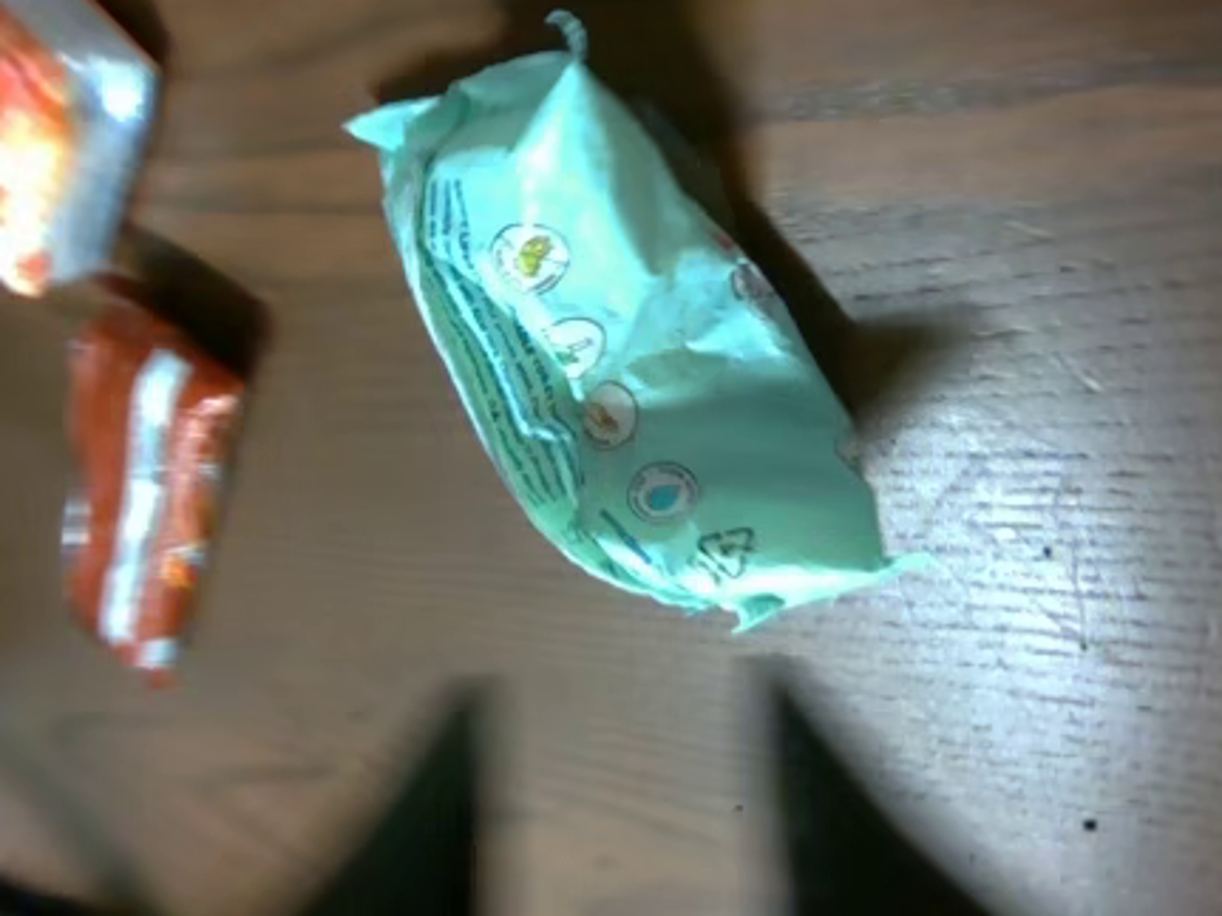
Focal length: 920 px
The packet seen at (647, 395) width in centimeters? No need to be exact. Roughly 5 cm
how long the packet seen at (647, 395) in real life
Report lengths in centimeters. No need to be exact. Roughly 10 cm
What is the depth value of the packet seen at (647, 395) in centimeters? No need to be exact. Roughly 15 cm
